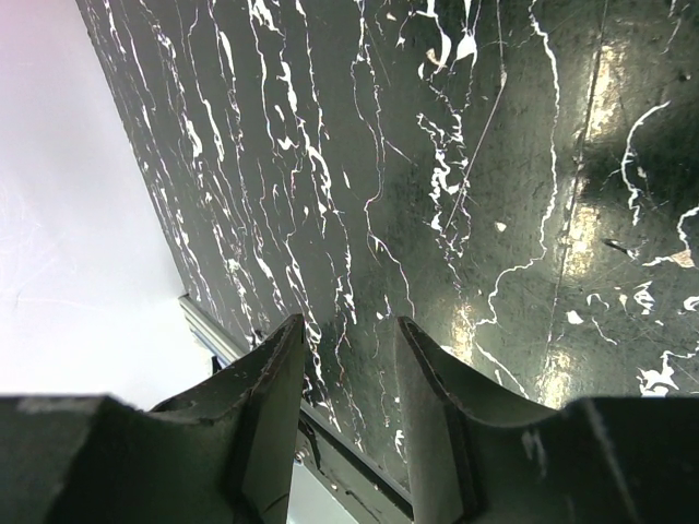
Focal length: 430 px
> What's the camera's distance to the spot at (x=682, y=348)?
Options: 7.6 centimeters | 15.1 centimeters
15.1 centimeters
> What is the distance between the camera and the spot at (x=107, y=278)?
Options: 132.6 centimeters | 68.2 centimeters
68.2 centimeters
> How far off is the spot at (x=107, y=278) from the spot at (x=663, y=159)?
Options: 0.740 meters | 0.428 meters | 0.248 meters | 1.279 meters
0.740 meters
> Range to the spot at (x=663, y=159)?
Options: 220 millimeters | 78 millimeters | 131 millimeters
131 millimeters
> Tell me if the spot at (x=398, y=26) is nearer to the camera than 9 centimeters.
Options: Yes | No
No
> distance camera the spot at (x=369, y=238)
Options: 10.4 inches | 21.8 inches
10.4 inches
